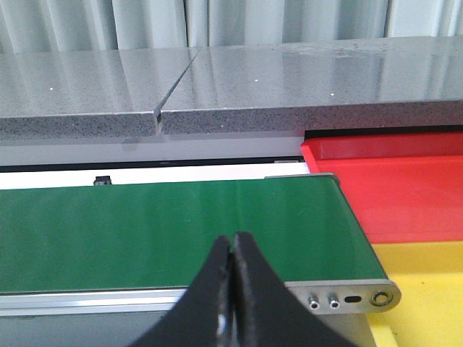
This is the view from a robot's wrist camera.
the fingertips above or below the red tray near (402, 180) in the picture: Below.
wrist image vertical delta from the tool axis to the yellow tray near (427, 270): Down 14 centimetres.
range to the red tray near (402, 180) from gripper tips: 45 centimetres.
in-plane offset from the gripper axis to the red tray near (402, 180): Right 23 centimetres, down 12 centimetres.
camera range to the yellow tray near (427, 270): 34 centimetres.
